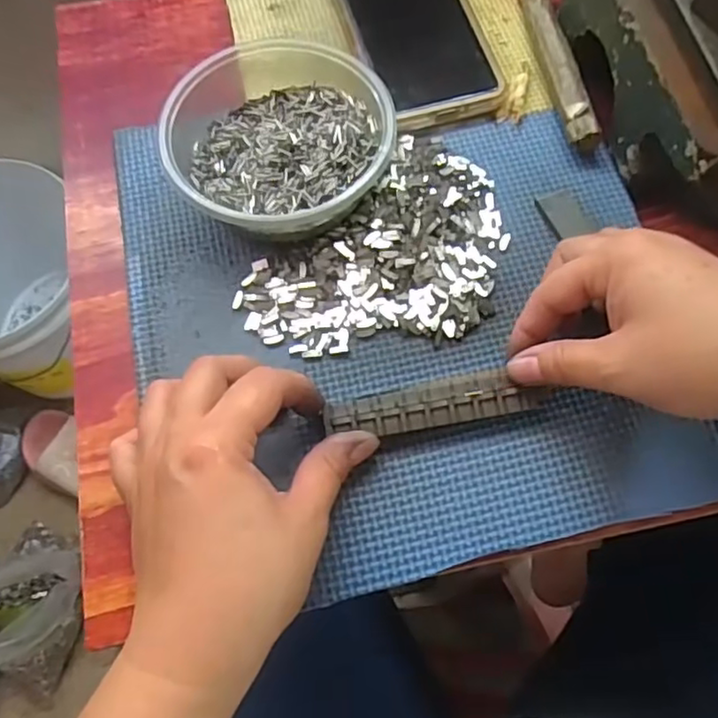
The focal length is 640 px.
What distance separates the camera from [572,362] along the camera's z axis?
0.27 meters

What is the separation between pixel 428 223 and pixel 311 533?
0.17 m

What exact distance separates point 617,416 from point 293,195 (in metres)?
0.19

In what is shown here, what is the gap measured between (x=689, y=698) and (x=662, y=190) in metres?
0.31

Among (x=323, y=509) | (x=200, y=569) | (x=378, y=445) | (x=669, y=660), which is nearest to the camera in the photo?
(x=200, y=569)

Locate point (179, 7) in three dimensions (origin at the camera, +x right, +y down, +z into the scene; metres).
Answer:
(-0.121, -0.236, 0.428)

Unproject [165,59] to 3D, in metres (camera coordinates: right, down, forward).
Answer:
(-0.125, -0.194, 0.414)

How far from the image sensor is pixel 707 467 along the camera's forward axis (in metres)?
0.30

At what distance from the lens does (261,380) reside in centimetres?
26.1

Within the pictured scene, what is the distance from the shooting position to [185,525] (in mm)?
229

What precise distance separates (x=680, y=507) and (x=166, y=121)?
306mm

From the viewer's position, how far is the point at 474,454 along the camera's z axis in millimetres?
297

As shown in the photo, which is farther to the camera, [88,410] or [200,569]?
[88,410]

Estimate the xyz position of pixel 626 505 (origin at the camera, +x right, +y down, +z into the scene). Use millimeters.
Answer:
(121, 66, 290)

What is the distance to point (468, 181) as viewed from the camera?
13.85 inches

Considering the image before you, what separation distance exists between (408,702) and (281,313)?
11.16 inches

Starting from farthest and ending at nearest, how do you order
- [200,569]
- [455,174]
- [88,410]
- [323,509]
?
[455,174], [88,410], [323,509], [200,569]

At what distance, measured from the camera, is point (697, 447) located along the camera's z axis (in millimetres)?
298

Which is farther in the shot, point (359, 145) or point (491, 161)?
point (491, 161)

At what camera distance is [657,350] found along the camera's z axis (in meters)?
0.23

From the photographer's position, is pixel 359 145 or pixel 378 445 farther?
pixel 359 145

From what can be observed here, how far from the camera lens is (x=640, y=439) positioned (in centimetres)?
30.0

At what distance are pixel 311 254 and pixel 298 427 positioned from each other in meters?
0.09
